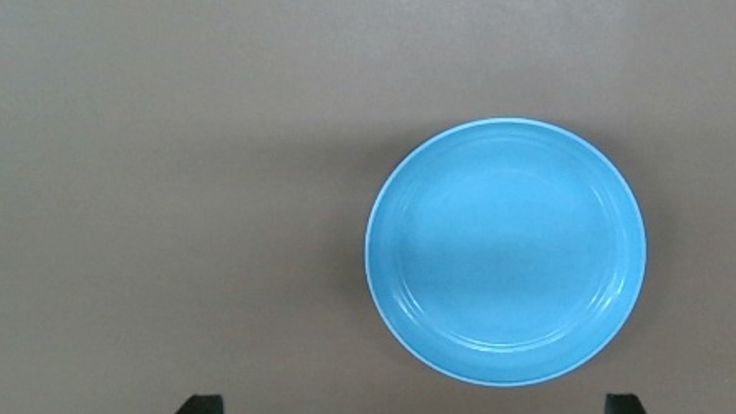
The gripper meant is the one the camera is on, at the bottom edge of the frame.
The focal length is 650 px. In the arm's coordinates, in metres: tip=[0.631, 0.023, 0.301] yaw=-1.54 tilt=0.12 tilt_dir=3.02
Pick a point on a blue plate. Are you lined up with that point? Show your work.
Blue plate: at (505, 250)
Where the gripper would land: (449, 166)
Offset right in the image ≈ 0.039 m
Offset up in the image ≈ -0.064 m
Image right, in the arm's axes = (cos(yaw), sin(yaw)) = (cos(-1.54), sin(-1.54)) = (0.031, -1.000)
Image up, in the arm's axes = (-sin(yaw), cos(yaw)) = (1.000, 0.031)
Move = offset right × image right + offset up × image up = 0.039 × (0.031, -1.000) + (-0.064) × (1.000, 0.031) = (-0.063, -0.041) m
New position = tip + move = (0.631, 0.023) + (-0.063, -0.041) = (0.568, -0.018) m
Distance to move = √((-0.063)² + (-0.041)²) = 0.075 m
Lined up (within 0.02 m)? 0.075 ≥ 0.02, so no
